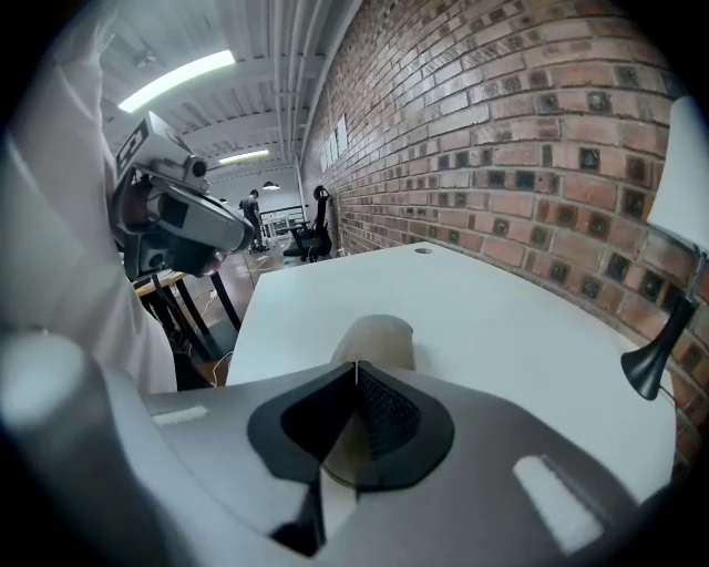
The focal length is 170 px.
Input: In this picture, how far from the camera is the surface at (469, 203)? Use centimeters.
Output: Roughly 40.5 cm.
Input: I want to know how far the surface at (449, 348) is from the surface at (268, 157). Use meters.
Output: That's roughly 5.054 m.
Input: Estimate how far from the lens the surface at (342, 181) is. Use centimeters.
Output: It's about 136.2 cm away.
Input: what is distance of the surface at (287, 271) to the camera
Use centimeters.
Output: Roughly 45.5 cm from the viewpoint.
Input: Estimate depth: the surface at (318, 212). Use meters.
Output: It's 1.827 m away.
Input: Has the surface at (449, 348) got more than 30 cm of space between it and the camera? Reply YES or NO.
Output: NO.
